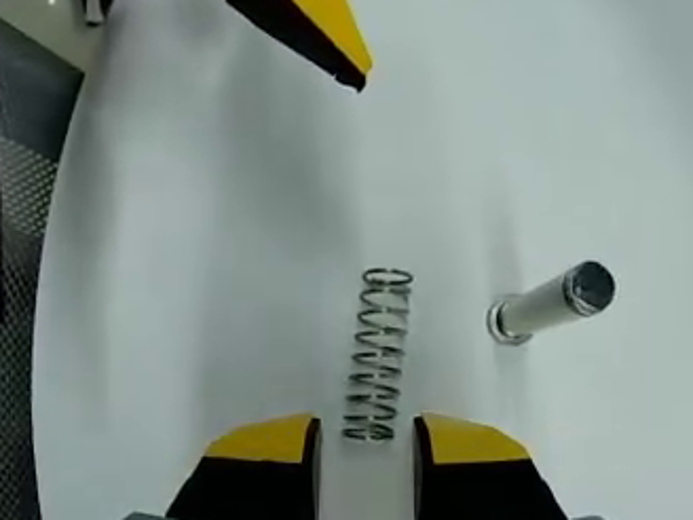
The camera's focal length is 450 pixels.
Q1. If a vertical line swept across the image from right to left, which would it hit last: the loose spring or the short metal pin?
[A] the short metal pin [B] the loose spring
A1. B

Q2. Starting from the centre of the picture, which direction leads away from the short metal pin, right or left?
[A] right [B] left
A2. B

Q3. If the true camera distance of the short metal pin were mistakenly recorded as the distance of the loose spring, would the recorded value for the loose spring be too high or too low?
[A] too high [B] too low
A3. B

Q4. By the rule that equal-sized things look smaller with distance, which of two equal-sized objects at these positions would seem largest, the short metal pin or the loose spring?
[A] the short metal pin [B] the loose spring
A4. A

